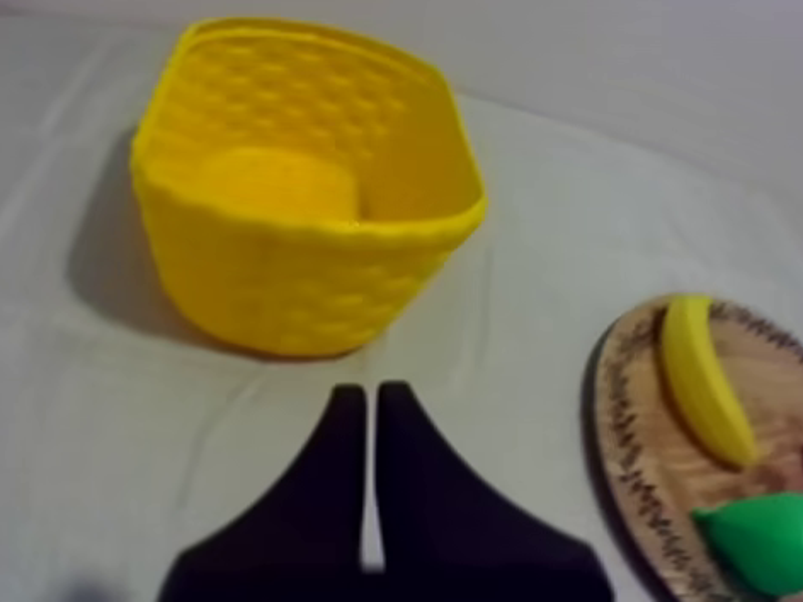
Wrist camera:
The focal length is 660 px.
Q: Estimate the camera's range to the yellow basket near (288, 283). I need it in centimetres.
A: 33.5cm.
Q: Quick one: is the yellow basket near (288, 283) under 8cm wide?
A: Nope.
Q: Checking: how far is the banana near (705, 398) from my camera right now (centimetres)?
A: 41.0cm.
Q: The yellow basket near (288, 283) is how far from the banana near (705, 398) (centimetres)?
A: 29.8cm.
